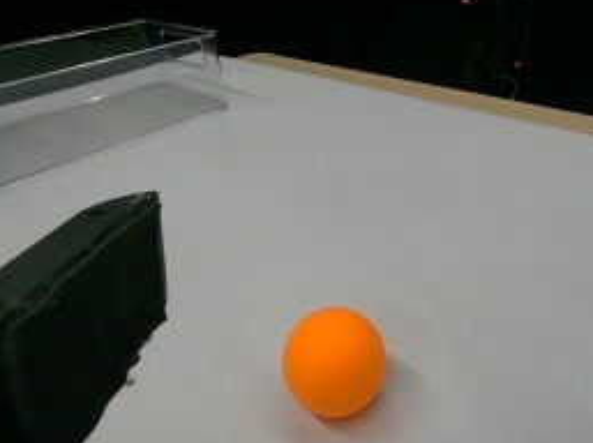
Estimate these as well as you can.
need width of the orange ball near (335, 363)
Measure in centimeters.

4 centimeters

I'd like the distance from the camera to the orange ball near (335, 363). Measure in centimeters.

18 centimeters

